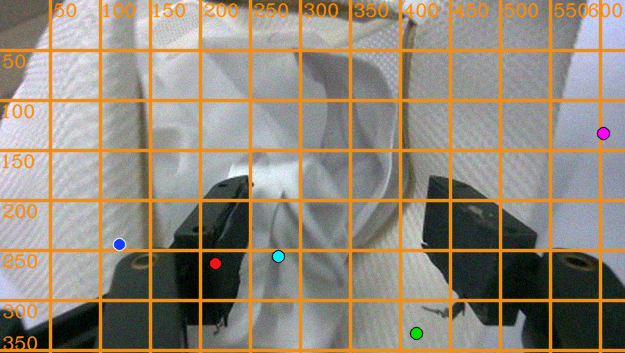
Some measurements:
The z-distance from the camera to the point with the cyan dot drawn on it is 11.4 cm.
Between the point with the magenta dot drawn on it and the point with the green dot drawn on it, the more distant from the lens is the point with the magenta dot drawn on it.
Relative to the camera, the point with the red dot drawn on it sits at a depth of 6.8 cm.
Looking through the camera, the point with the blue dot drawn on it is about 8.5 cm away.
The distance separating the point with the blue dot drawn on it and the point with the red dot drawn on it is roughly 3.5 cm.
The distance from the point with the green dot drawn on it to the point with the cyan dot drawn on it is 8.4 cm.
